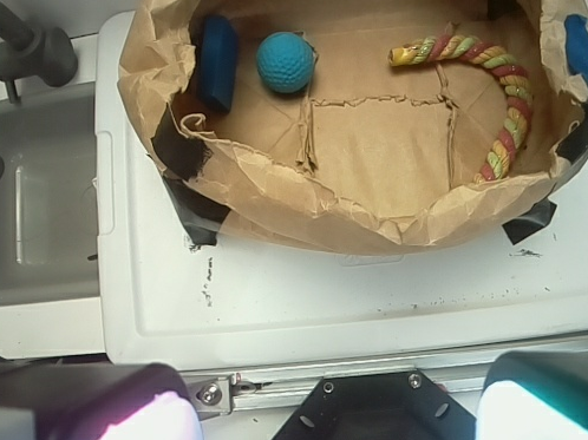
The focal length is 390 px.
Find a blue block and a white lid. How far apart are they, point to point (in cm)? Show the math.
Blue block: at (219, 59), depth ≈ 27.1 cm
White lid: at (378, 293), depth ≈ 28.2 cm
Difference in the image plane ≈ 20.1 cm
Depth difference = 28.2 - 27.1 = 1.1 cm
Straight-line distance = √(difference in the image plane² + depth difference²) = √(20.1² + 1.1²) = 20.1 cm
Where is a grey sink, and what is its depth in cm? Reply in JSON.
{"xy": [24, 221], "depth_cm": 32.6}
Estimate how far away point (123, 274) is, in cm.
28.8
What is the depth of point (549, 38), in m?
0.194
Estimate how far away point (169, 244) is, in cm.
29.0
